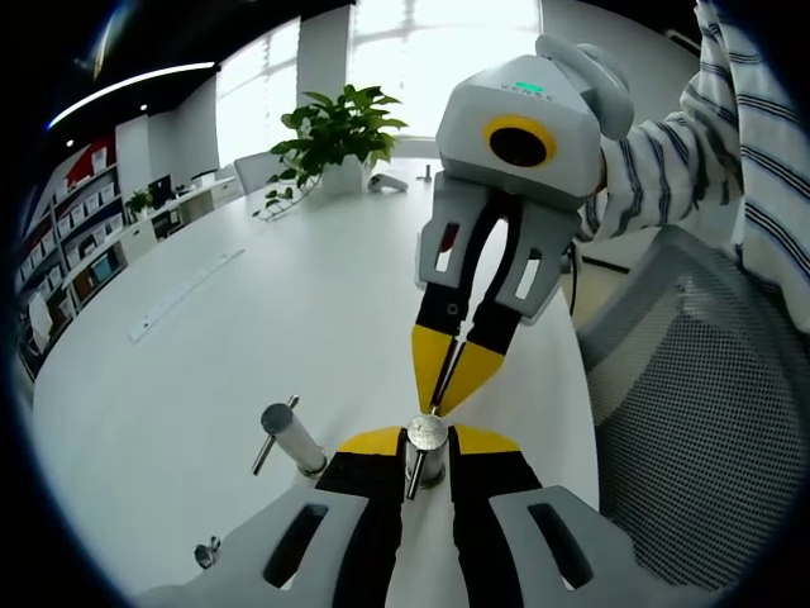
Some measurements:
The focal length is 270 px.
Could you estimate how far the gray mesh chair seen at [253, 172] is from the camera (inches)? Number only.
39.7
